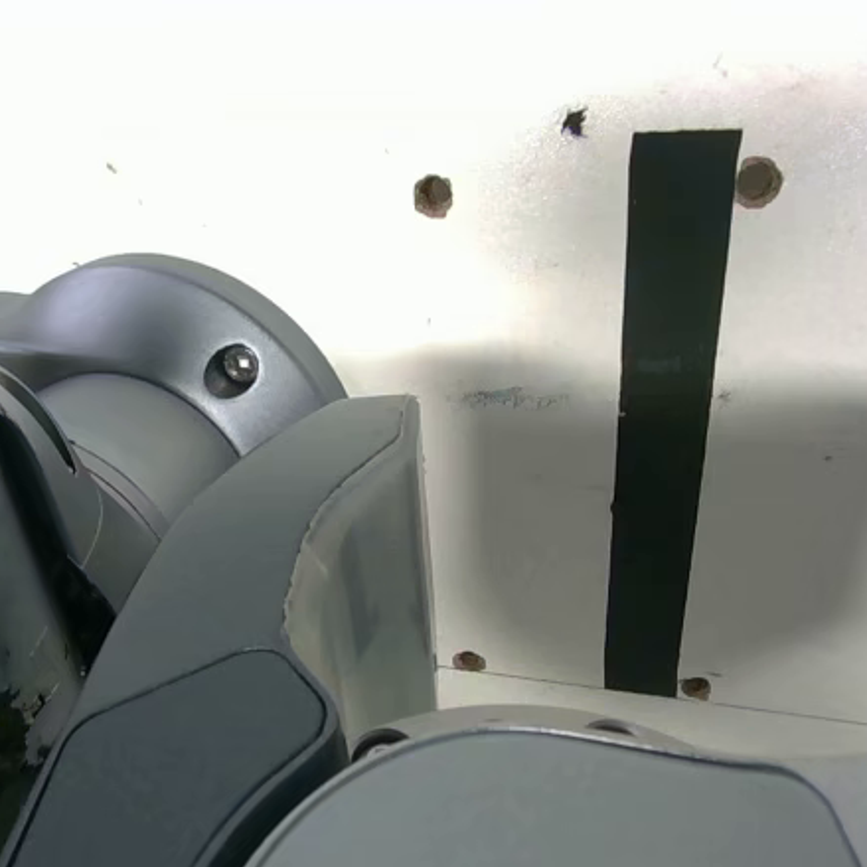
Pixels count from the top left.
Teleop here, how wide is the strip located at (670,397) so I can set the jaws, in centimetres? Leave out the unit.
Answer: 2.0
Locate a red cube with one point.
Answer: not in frame
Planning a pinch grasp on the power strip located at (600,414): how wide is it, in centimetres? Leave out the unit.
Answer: not in this picture
